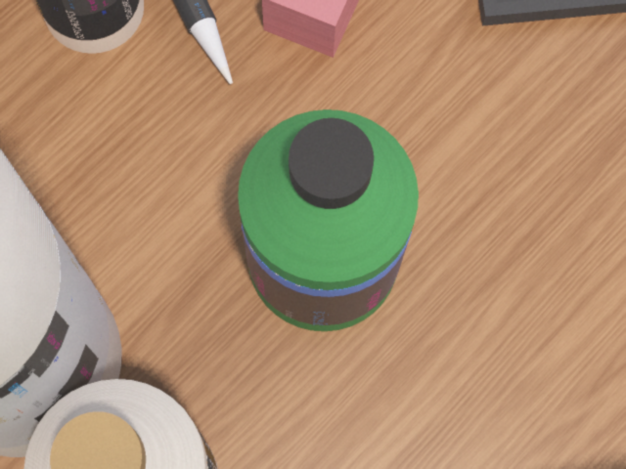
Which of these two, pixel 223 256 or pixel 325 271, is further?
pixel 223 256

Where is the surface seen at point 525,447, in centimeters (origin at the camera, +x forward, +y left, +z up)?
(56.6, -9.4, -9.4)

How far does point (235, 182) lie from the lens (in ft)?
1.958

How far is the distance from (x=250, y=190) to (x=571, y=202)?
182 millimetres

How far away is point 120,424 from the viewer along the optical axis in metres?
0.422

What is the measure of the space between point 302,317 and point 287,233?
8.7 cm

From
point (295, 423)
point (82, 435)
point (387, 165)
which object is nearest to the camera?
point (82, 435)

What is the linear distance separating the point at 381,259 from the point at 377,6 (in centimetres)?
18.3

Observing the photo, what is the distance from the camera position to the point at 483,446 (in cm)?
56.6

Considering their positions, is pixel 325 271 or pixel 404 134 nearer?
pixel 325 271

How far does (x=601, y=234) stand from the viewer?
23.32 inches

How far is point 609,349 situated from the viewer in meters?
0.578

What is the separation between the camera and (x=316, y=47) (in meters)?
0.610

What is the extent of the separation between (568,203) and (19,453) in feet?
0.891

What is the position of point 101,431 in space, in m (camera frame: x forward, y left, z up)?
(0.421, 0.070, -0.065)

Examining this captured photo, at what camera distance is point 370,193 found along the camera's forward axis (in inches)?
18.38

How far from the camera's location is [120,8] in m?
0.583

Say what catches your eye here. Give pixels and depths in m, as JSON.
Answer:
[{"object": "bottle", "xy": [326, 217], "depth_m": 0.464}]
